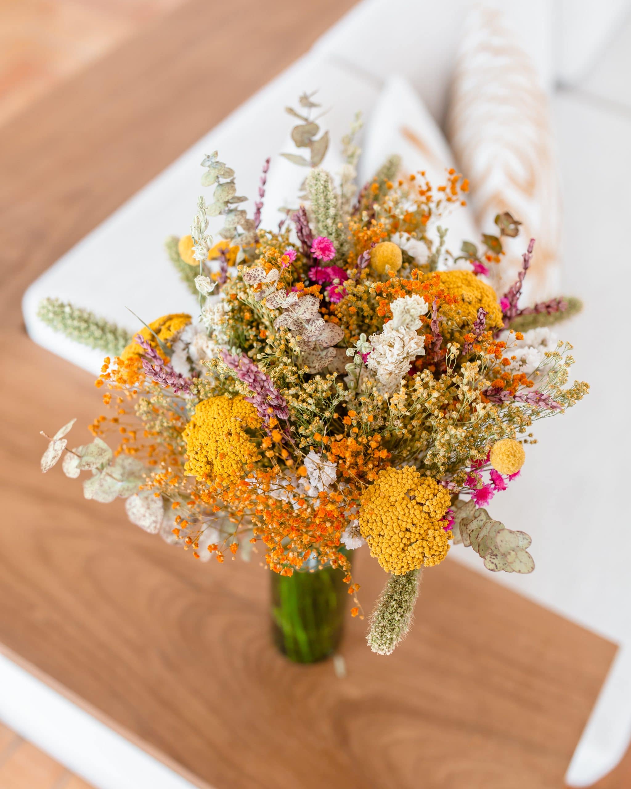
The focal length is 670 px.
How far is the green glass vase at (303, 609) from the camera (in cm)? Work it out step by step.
Endpoints: (307, 570), (307, 664)
Actual size ≈ 12.5 cm
Apparent size = 664 - 570 = 94 px
Depth = focal length · actual size / apparent size = 670 · 12.5 / 94 = 89.1 cm
